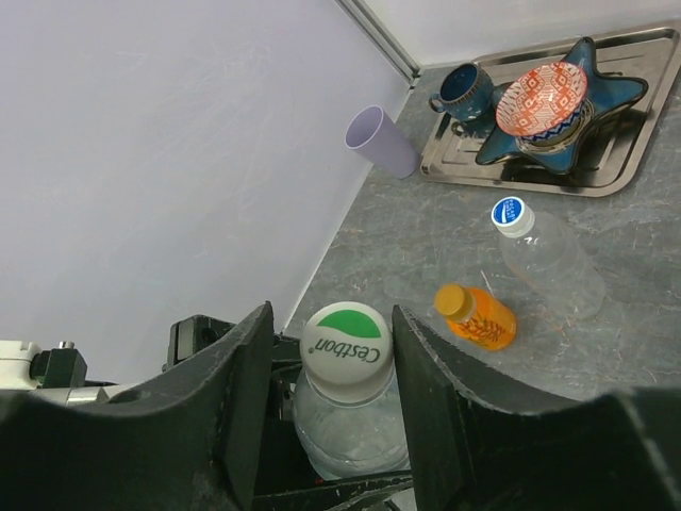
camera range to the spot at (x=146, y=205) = 708 mm
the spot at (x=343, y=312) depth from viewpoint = 147 mm
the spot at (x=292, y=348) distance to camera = 222 mm
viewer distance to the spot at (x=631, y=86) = 503 mm
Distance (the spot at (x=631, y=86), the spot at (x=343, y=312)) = 552 mm
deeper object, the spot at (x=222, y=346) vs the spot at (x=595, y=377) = the spot at (x=595, y=377)
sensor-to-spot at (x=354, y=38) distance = 851 mm
